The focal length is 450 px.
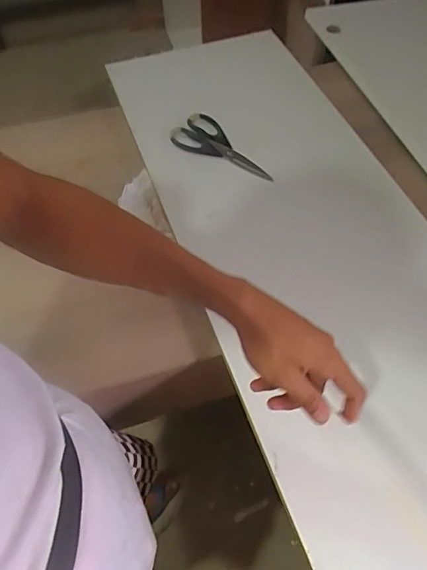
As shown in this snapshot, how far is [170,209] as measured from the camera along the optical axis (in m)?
0.80

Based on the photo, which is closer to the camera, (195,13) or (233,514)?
(233,514)

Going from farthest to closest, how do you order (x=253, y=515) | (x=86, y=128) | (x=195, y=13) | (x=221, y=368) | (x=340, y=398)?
1. (x=195, y=13)
2. (x=253, y=515)
3. (x=86, y=128)
4. (x=221, y=368)
5. (x=340, y=398)

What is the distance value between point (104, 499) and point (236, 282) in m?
0.23

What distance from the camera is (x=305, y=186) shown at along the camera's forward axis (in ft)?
2.66

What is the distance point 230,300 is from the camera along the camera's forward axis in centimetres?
40.2

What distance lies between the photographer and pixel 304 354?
1.310ft

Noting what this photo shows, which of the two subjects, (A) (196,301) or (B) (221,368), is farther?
(B) (221,368)

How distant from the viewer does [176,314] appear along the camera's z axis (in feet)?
2.22

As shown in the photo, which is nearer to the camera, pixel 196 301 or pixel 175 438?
pixel 196 301

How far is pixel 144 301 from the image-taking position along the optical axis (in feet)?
2.31

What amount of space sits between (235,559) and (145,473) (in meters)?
0.70

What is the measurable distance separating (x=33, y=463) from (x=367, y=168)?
682mm

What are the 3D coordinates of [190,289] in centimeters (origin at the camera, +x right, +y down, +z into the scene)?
(-2.1, 0.4, 41.4)

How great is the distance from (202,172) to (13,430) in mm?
573

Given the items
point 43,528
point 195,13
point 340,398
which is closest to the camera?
point 43,528

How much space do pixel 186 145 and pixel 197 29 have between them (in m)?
1.36

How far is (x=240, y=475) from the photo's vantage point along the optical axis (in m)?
1.26

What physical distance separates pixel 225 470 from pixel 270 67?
103.6cm

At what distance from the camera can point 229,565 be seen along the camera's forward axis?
1.21m

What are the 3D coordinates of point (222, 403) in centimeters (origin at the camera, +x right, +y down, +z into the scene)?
(2.5, 32.9, 126.2)

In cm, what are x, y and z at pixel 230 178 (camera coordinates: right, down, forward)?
(2.9, -18.4, 78.4)

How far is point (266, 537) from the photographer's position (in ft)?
3.96
